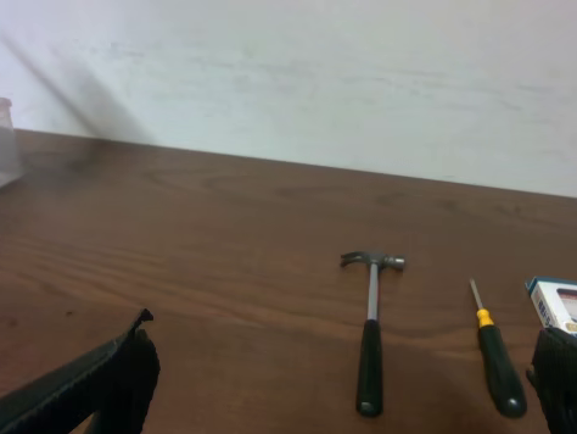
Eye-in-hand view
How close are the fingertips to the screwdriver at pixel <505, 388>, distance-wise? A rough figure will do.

approx. 23 cm

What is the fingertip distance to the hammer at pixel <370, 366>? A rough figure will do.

approx. 21 cm

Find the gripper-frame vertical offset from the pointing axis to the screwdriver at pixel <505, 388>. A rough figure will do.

down by 15 cm

